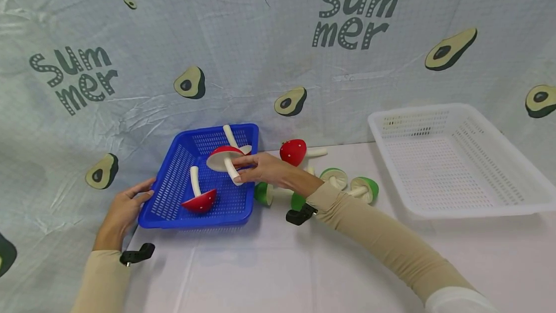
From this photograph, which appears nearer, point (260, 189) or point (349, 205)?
point (349, 205)

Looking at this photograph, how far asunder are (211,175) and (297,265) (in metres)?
0.363

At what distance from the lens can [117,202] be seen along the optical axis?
0.512 meters

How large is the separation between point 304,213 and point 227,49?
0.434 m

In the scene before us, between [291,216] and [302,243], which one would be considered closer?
[291,216]

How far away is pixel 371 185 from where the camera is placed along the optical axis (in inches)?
22.09

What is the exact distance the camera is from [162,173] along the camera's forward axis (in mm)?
621

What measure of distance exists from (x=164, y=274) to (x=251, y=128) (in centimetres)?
45.3

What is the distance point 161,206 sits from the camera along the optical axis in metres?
0.592

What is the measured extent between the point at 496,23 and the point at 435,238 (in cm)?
50.1

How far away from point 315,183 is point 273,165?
0.092 m

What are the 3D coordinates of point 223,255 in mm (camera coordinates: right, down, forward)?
(-127, 254, 557)

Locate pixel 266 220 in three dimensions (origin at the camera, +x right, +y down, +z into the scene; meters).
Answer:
(-0.029, 0.178, 0.604)

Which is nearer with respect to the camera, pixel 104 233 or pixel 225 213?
pixel 104 233

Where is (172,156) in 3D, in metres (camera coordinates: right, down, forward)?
(-0.300, 0.000, 0.671)

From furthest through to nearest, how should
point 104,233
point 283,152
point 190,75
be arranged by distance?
point 283,152 > point 190,75 > point 104,233

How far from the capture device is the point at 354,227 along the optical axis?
0.397 meters

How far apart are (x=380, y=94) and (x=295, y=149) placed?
0.898ft

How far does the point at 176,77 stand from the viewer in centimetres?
58.3

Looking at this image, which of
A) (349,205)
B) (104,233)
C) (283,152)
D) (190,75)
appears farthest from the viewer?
(283,152)

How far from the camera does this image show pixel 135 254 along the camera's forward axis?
47.5 cm

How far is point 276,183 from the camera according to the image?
1.622 ft

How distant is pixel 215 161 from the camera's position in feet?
1.919
